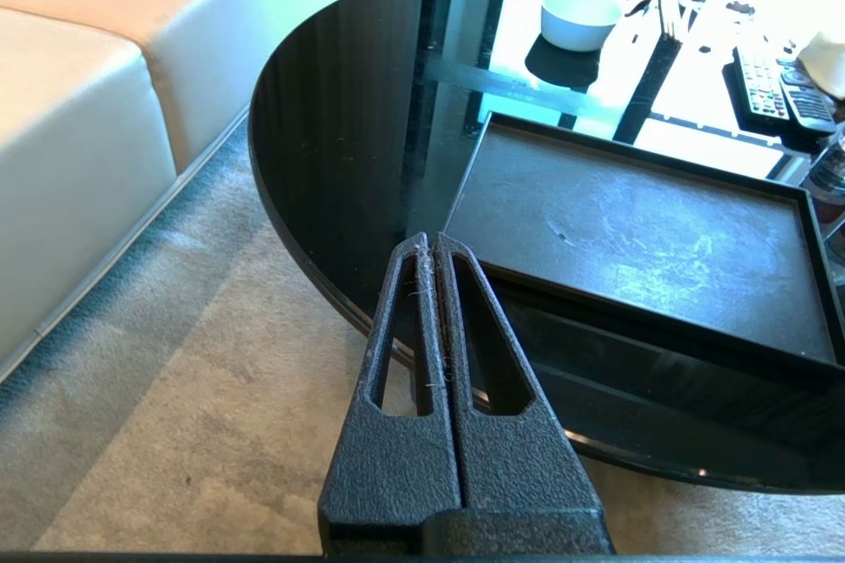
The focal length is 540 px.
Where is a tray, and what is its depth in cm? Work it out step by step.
Location: (669, 241)
Endpoints: (458, 194), (834, 292)
Apparent size = √((834 - 458)² + (292 - 194)²) = 389 px
True size ≈ 35.9 cm
Depth = focal length × true size / apparent size = 540 × 35.9 / 389 = 49.8 cm
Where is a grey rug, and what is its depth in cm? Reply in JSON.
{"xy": [146, 445], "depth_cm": 81.3}
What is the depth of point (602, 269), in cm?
50.2
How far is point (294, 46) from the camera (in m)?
0.74
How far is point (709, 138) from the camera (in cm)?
66.5
